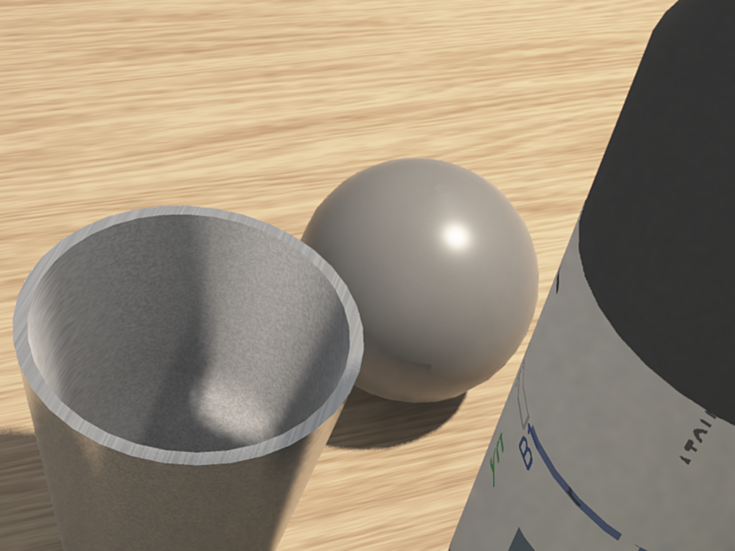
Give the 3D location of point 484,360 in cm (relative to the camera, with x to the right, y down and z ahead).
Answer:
(3.2, 2.3, 34.3)

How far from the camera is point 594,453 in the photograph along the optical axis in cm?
21.2

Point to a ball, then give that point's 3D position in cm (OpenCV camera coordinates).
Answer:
[429, 275], at (1.6, 0.0, 32.9)

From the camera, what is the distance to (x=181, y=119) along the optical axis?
0.455 m

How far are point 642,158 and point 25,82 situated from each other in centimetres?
31.8

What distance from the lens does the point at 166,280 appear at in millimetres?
301

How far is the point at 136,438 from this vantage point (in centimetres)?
33.0

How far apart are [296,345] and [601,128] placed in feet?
0.775

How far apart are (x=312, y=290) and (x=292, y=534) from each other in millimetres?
83

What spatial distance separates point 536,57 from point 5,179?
0.743ft

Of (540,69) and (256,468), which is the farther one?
(540,69)

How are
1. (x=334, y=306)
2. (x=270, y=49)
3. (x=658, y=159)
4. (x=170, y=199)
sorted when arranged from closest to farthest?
(x=658, y=159) < (x=334, y=306) < (x=170, y=199) < (x=270, y=49)

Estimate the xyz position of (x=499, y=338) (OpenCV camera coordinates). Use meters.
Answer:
(0.036, 0.017, 0.342)

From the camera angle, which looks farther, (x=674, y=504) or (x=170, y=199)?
(x=170, y=199)

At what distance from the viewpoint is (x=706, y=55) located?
0.577ft

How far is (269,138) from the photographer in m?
0.455

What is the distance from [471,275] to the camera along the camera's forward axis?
332 millimetres

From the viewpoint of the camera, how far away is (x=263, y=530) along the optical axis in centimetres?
28.0
